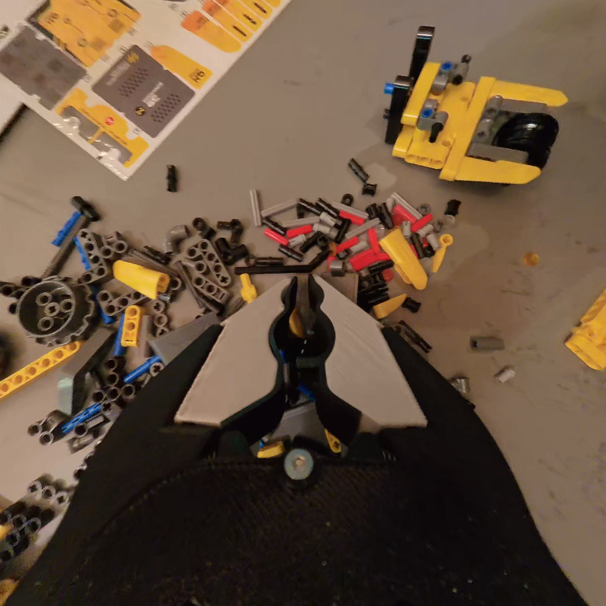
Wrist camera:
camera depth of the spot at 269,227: 15.6 centimetres
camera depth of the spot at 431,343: 15.6 centimetres
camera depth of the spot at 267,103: 16.8 centimetres
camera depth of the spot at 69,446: 13.6 centimetres
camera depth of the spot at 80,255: 15.4 centimetres
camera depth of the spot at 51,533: 13.8 centimetres
